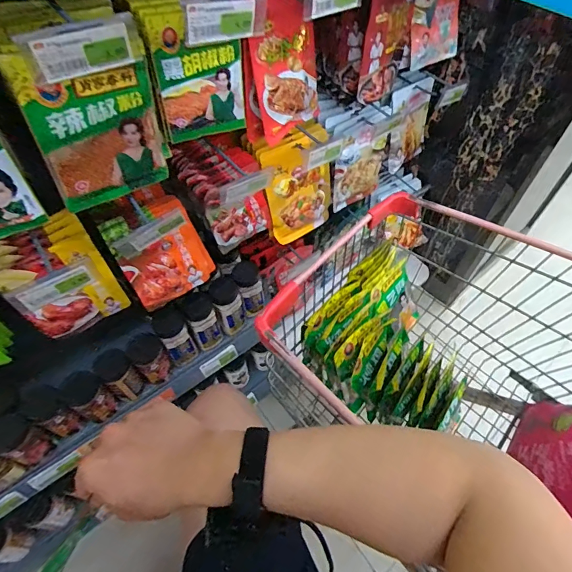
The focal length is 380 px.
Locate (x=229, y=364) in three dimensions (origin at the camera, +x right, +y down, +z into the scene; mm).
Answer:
(-119, 166, 873)

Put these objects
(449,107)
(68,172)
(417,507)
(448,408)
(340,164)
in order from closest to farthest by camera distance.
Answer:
(417,507) → (68,172) → (448,408) → (340,164) → (449,107)

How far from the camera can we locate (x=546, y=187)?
3.778 ft

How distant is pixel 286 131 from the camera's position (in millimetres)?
660

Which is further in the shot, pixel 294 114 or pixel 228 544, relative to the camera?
pixel 294 114

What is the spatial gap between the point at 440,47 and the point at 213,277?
70.4 centimetres

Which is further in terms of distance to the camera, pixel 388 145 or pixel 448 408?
pixel 388 145

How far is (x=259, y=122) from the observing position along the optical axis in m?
0.641

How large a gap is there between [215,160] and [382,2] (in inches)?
15.19

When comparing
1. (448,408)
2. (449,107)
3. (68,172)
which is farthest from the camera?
(449,107)

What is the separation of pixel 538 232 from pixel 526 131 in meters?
0.788

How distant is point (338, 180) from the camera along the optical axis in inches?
32.62

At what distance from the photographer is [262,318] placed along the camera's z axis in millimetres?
497

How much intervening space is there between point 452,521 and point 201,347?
1.989ft

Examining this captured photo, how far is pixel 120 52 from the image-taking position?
0.361m

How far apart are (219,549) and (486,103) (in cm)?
98.9

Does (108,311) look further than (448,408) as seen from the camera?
Yes

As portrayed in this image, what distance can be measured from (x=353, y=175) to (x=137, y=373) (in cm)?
60.0

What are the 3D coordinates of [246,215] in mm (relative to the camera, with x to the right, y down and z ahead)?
(-73, -142, 731)

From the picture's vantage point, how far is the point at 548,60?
65.5 centimetres

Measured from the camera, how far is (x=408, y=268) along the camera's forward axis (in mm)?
1342

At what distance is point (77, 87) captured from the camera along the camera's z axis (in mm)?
416

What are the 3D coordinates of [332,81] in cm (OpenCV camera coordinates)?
(9.6, -42.1, 72.3)
